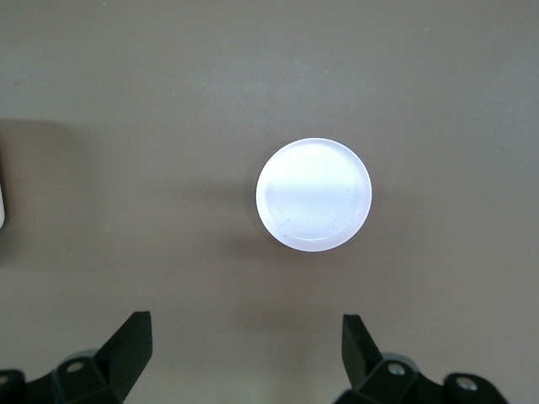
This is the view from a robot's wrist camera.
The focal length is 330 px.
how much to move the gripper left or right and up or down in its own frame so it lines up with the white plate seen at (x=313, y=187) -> It's 8.2 centimetres right and 4.3 centimetres up in the gripper's frame.
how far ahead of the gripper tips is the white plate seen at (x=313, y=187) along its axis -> About 37.2 centimetres.
